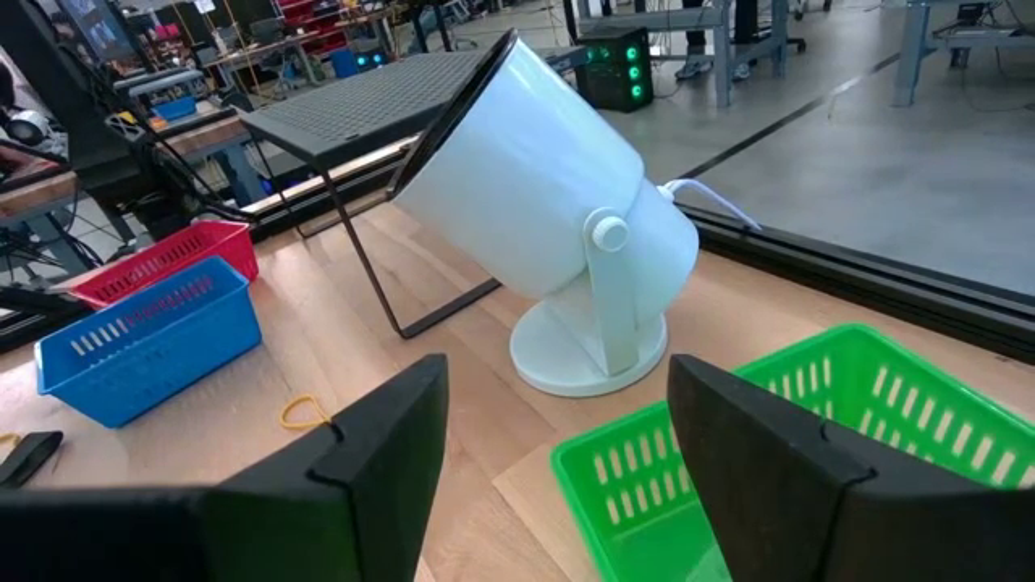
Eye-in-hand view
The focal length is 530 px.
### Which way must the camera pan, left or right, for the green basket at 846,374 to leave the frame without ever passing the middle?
left

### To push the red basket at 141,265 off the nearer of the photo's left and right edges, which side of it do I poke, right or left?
right

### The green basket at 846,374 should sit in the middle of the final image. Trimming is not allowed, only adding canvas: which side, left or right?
right

